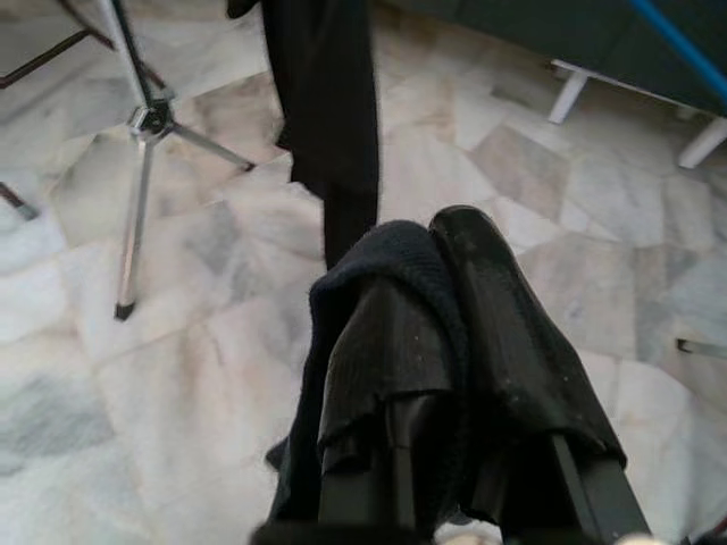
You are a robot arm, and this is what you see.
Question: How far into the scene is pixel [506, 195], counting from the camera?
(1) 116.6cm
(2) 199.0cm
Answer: (1) 116.6cm

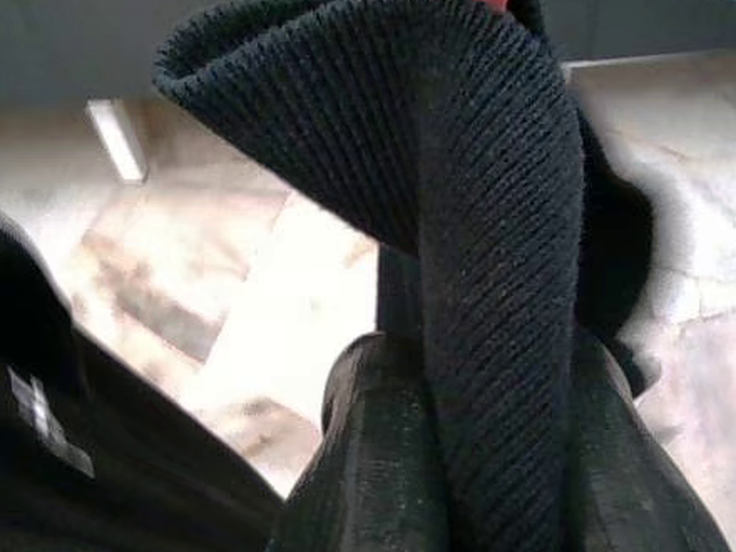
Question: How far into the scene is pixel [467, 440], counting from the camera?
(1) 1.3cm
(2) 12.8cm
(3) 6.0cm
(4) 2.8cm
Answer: (3) 6.0cm

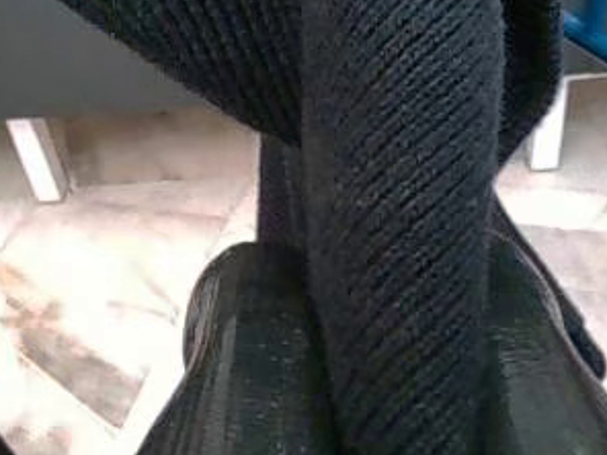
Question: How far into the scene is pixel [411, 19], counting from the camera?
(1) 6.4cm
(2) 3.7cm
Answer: (1) 6.4cm

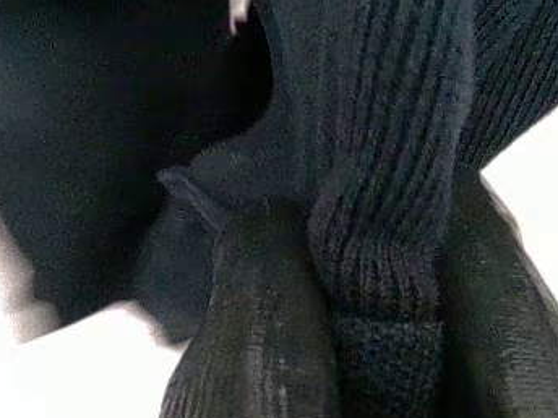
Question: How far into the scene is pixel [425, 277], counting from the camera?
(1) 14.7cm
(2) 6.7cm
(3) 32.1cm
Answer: (2) 6.7cm

